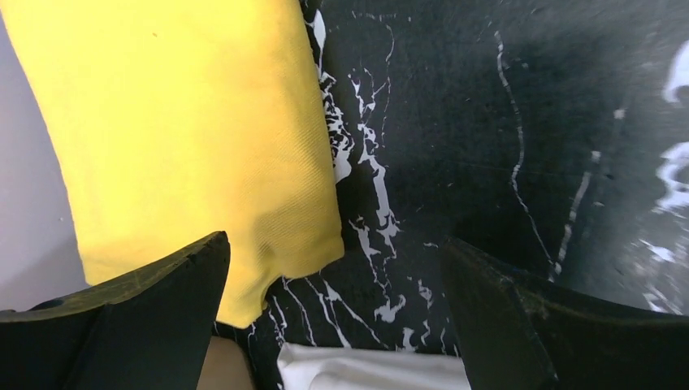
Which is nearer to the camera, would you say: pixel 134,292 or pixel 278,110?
Pixel 134,292.
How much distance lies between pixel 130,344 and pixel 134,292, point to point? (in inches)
0.5 in.
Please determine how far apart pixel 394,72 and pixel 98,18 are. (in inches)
7.8 in.
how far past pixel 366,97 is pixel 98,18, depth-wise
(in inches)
2.3 in.
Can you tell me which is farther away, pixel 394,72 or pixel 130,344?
Pixel 394,72.
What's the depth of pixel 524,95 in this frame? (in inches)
5.0 in.
